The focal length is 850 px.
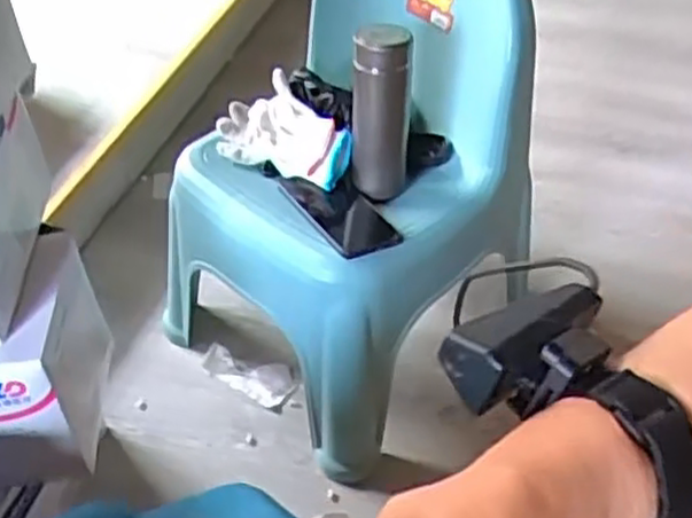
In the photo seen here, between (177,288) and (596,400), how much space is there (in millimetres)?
802

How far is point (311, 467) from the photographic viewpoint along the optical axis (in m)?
1.025

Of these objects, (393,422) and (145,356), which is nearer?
(393,422)

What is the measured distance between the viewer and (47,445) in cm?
78.6

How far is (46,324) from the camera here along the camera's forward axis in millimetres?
738

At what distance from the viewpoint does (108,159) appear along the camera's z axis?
1.243 meters

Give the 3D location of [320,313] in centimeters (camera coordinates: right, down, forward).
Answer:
(-2.7, 5.7, 89.2)

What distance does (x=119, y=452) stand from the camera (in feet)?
3.423

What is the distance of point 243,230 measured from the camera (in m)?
0.902

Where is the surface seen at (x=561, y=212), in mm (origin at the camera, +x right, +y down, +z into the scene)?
(332, -72, 1325)

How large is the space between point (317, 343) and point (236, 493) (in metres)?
0.425

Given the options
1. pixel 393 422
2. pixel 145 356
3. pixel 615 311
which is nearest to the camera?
pixel 393 422

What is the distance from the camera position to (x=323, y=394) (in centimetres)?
96.2

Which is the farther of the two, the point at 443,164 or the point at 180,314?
the point at 180,314

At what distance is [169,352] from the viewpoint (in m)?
1.171

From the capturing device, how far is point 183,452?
3.449 feet

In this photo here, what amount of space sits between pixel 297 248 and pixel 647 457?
59.0 centimetres

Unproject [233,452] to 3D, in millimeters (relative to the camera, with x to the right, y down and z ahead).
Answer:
(-140, 240, 1054)

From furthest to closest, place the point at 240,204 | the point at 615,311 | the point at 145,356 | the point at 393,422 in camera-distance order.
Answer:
the point at 615,311 → the point at 145,356 → the point at 393,422 → the point at 240,204

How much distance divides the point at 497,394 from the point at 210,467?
0.772 m

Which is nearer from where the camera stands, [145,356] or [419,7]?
[419,7]

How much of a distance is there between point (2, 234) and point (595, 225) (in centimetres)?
88.8

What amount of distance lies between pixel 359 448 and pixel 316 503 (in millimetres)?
84
